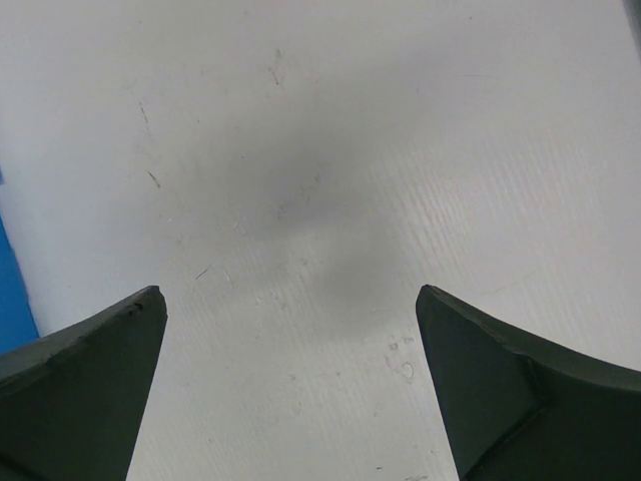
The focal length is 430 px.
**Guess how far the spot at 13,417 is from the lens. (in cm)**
about 6.6 cm

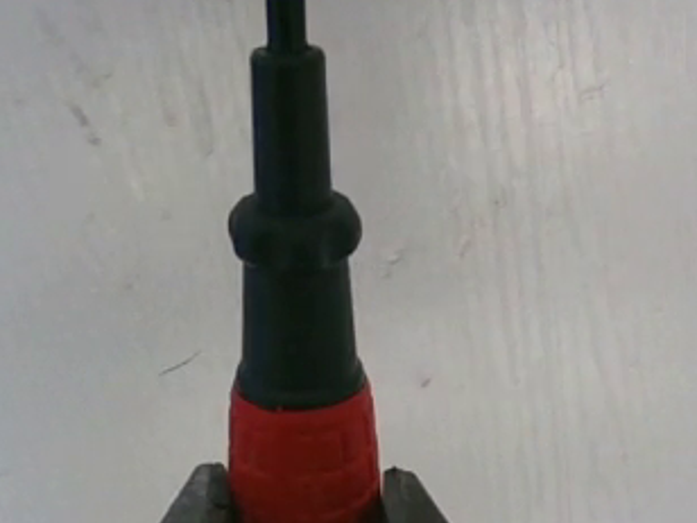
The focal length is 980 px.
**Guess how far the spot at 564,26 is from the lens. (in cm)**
about 23.8 cm

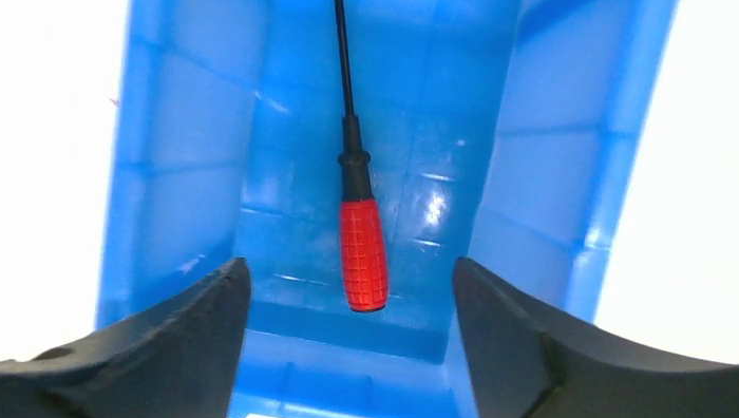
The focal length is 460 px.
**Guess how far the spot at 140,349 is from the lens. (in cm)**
about 7.5 cm

